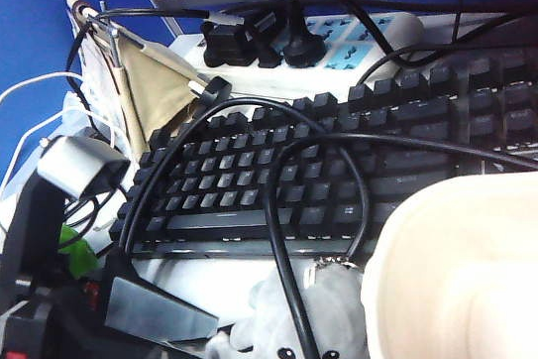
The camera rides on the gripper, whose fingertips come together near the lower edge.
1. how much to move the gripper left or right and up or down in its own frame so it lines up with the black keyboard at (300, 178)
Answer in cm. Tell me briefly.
Shift 5.8 cm right and 9.0 cm down.
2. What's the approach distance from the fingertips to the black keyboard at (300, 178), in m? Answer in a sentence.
In the gripper's forward direction, the gap from the tips to the black keyboard at (300, 178) measures 0.214 m.
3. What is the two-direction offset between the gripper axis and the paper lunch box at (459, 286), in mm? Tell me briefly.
It's 123 mm right and 84 mm down.
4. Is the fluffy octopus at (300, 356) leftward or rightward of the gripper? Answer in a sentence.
For alignment with the fluffy octopus at (300, 356), the direction of travel is right.
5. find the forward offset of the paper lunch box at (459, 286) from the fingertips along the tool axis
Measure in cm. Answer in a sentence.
In the gripper's forward direction, the gap from the tips to the paper lunch box at (459, 286) measures 10.4 cm.
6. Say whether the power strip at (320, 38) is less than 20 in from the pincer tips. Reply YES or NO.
YES
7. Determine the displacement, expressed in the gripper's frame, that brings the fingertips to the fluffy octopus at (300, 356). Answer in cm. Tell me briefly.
Go 4.3 cm right, 10.6 cm down and 7.8 cm forward.
